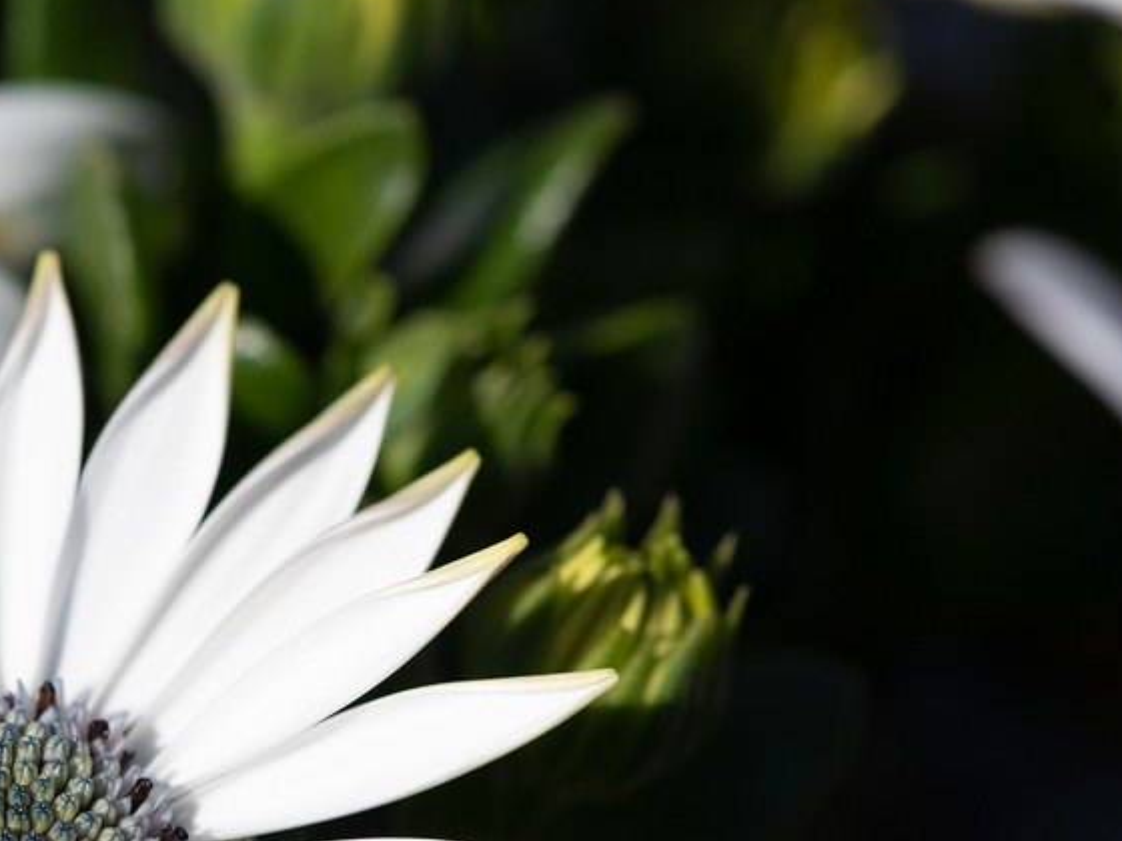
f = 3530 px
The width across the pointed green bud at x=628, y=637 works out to 12mm.
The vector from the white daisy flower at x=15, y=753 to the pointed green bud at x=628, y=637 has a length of 31mm.
